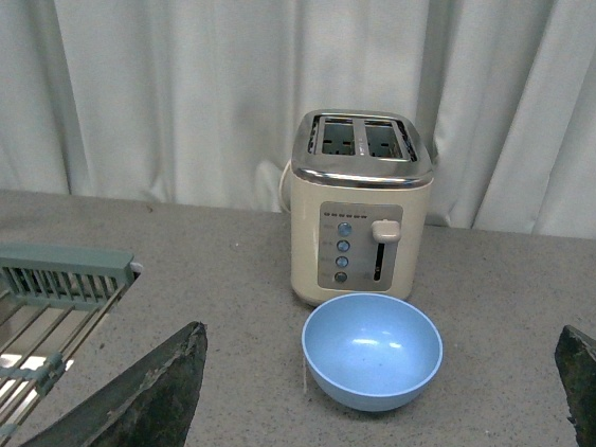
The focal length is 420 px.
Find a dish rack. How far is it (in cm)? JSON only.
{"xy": [52, 306], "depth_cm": 59.6}
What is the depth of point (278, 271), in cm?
58.6
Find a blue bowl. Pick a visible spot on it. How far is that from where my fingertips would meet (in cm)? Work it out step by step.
Where the fingertips would meet: at (381, 337), depth ≈ 10.2 cm
Blue bowl: at (371, 351), depth ≈ 46.0 cm
Ahead = object depth - fingertip depth = 46.0 - 10.2 = 35.8 cm
Right of the fingertips ≈ 2.5 cm
Down from the fingertips ≈ 8.0 cm
Total distance = √(ahead² + right² + down²) = √(35.8² + 2.5² + 8.0²) = 36.8 cm
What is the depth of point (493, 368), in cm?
45.8
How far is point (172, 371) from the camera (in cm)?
8.1
